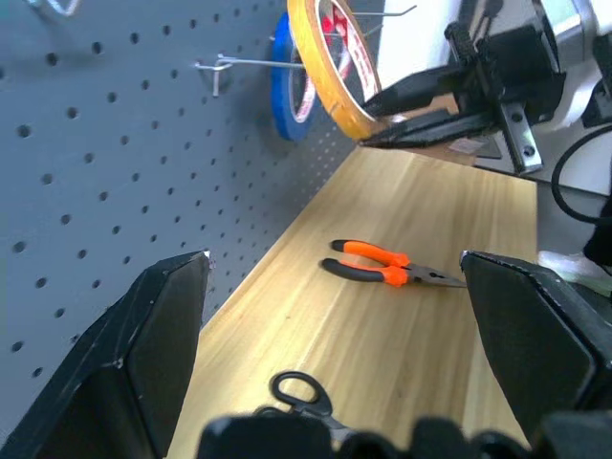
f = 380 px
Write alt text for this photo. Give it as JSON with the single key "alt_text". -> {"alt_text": "A robot's wrist view of a workbench with pliers and scissors, beside a pegboard where rolls of tape hang and a second gripper reaches in."}
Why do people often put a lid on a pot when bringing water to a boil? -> The lid traps heat and steam, so the water boils sooner and uses less energy.
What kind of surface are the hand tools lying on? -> They are lying on a light wooden surface with visible grain.
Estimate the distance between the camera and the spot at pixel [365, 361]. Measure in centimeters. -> 33.1 cm
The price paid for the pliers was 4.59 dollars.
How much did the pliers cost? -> 4.59 dollars
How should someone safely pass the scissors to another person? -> Close the blades, hold them in your fist, and offer the handles first.
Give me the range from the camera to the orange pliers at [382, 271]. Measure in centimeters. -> 40.4 cm
